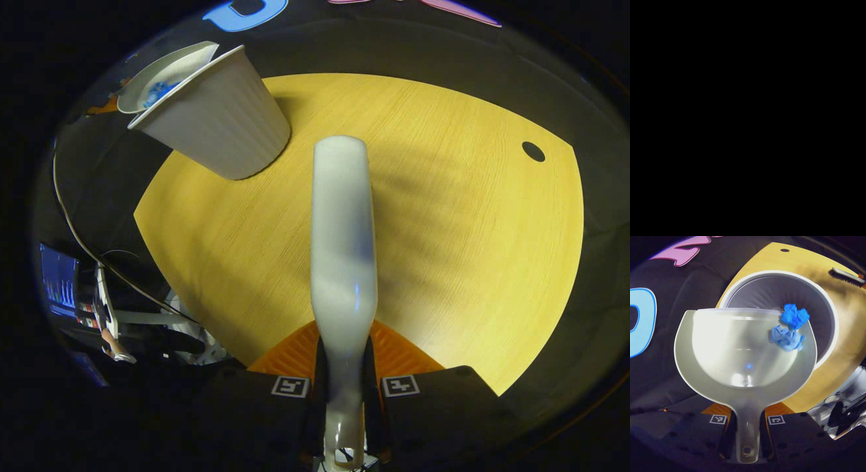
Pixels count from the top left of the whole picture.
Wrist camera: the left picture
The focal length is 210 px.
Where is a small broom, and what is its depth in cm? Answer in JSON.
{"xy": [344, 249], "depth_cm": 9.2}
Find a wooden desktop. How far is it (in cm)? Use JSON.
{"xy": [456, 249], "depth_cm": 17.5}
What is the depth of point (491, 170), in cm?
18.0
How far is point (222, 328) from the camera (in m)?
0.220
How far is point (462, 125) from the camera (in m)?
0.198
